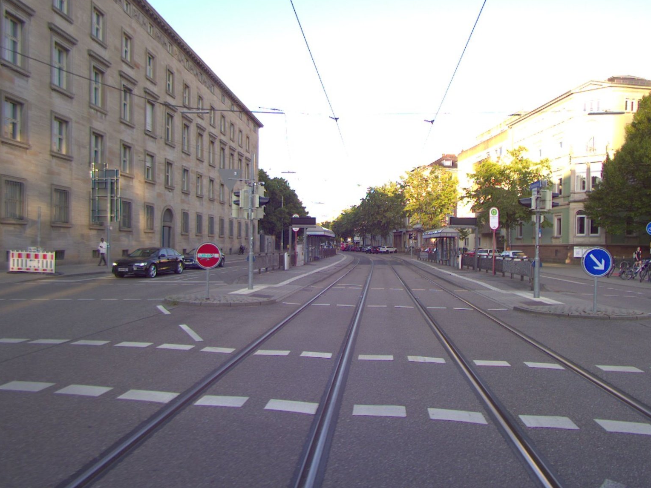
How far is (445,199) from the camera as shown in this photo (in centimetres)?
6363

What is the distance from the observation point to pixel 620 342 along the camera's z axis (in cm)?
661

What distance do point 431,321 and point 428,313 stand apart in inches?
45.4

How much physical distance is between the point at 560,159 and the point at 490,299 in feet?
119

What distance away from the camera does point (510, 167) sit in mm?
43607

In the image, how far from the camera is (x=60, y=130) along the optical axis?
2681cm

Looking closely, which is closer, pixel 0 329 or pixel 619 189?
pixel 0 329

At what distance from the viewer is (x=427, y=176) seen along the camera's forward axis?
66532 mm

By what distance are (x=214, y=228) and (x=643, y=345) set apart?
48468 millimetres

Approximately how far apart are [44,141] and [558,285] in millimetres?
28289

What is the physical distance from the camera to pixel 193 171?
4505 centimetres

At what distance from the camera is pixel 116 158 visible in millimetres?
31903

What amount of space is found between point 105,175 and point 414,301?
22.7 m

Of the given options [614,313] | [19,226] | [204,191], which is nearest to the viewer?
[614,313]

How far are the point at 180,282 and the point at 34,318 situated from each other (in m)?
8.27

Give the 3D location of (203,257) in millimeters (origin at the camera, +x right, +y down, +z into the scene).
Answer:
(-3076, 328, 10672)

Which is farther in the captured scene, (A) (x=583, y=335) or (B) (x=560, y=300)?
(B) (x=560, y=300)

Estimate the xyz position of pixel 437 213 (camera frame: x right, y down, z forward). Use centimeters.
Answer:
(1730, -454, 6443)

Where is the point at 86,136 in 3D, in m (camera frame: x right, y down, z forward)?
(-16.05, -6.94, 28.60)

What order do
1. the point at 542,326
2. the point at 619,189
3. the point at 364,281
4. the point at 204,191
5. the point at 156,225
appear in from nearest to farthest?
the point at 542,326, the point at 364,281, the point at 619,189, the point at 156,225, the point at 204,191

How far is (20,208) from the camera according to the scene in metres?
23.5

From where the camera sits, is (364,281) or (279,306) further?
(364,281)

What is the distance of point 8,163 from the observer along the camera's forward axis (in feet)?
74.4
